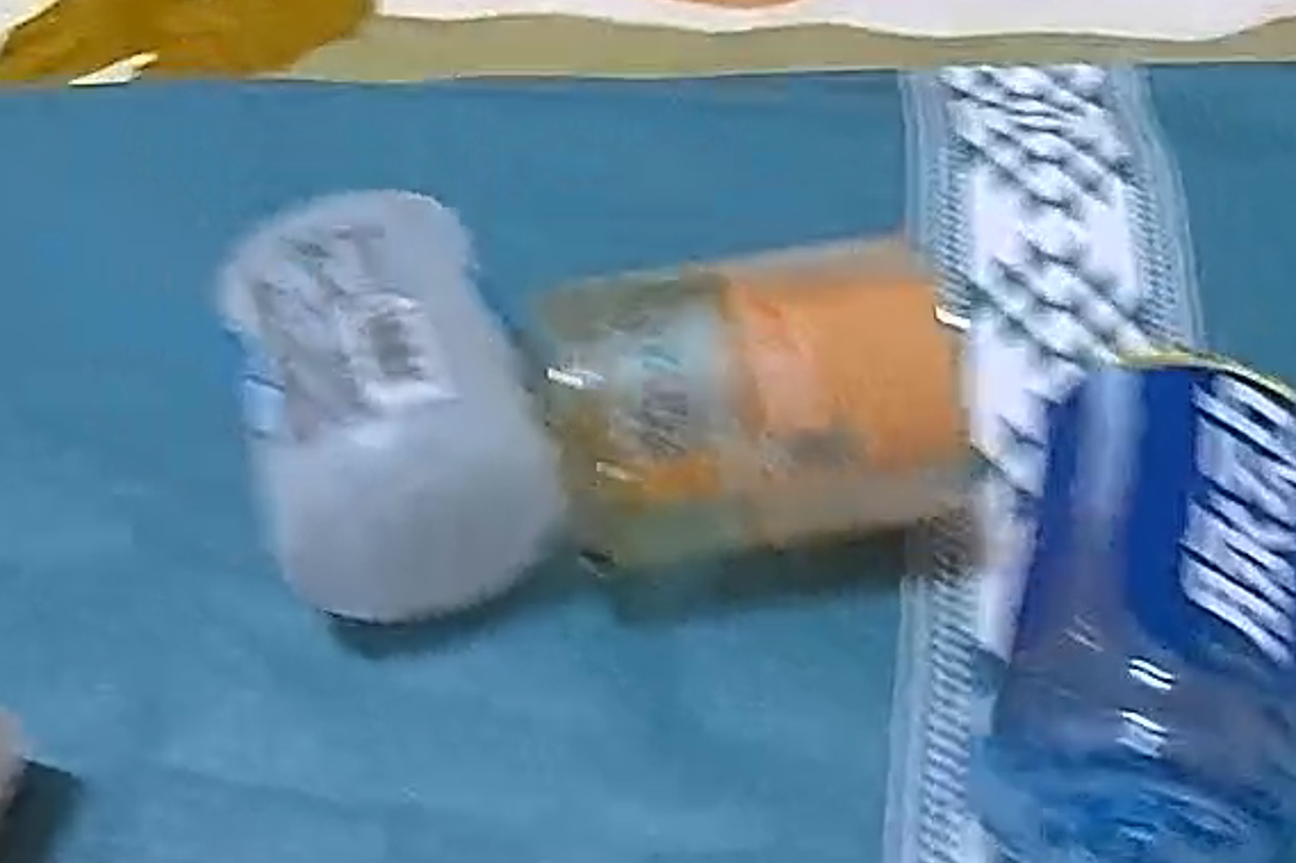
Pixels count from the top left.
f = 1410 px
What's the minimum gripper opening that fits around the white bottle @ (402, 447), in inches? Just the number.
Answer: 2.1
What's the physical length of the white bottle @ (402, 447), in inches? Just the number.
Answer: 3.6
Quick one: depth of the blue bottle @ (1149, 766), in inches? Just the number.
Answer: 8.3
